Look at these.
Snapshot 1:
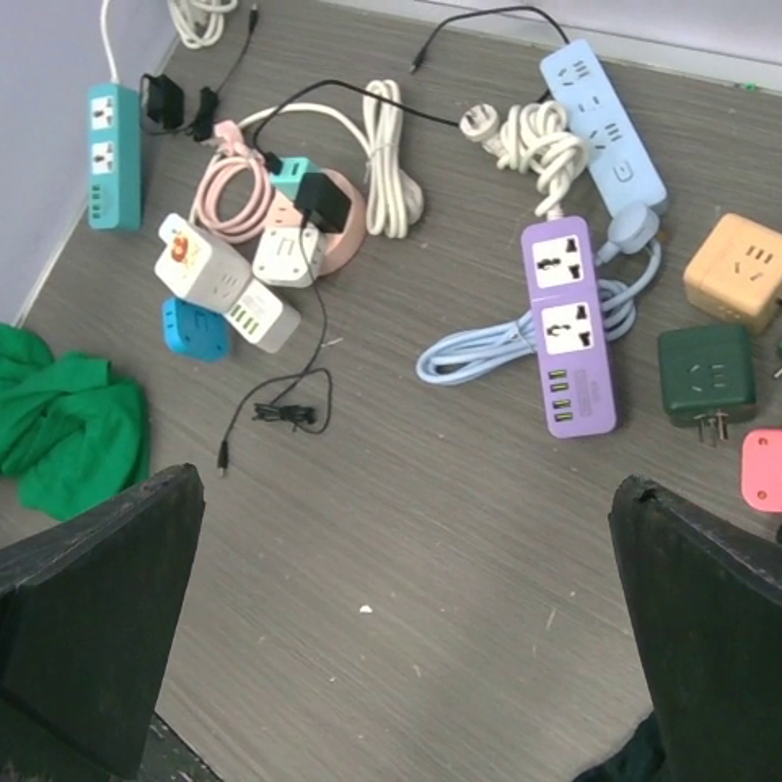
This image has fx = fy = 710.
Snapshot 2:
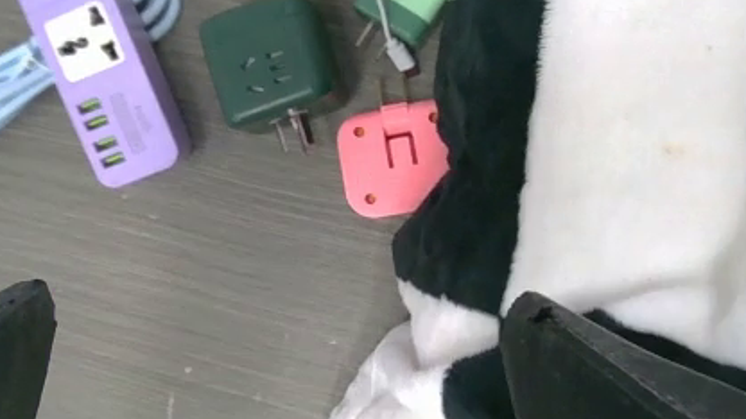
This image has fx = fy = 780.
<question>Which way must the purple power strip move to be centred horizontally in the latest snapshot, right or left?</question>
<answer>right</answer>
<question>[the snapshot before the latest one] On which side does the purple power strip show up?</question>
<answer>right</answer>
